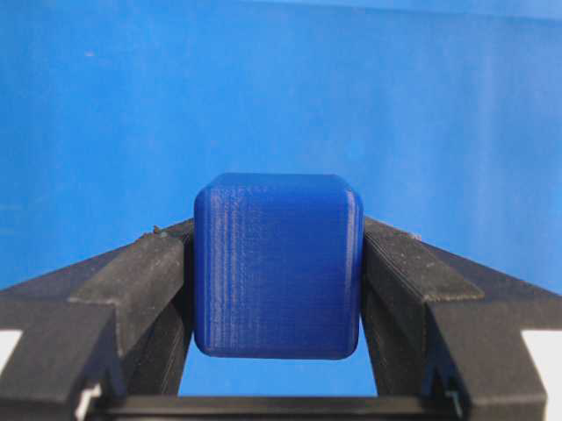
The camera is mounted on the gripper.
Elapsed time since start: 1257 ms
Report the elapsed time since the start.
The elapsed time since the start is 1257 ms.
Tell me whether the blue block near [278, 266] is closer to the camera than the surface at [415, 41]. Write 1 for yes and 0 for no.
1
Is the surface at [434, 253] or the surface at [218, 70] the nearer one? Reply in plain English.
The surface at [434, 253] is closer.
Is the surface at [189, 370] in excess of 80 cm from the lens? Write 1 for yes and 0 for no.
0
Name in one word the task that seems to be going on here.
Grasping
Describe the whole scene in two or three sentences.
A dark blue block with rounded corners sits between the two dark fingers of a gripper. Behind it is a plain, lighter blue surface with a pale edge along the top of the view.
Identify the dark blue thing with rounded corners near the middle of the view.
It looks like a plain block.
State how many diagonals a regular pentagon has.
A regular pentagon has five diagonals.
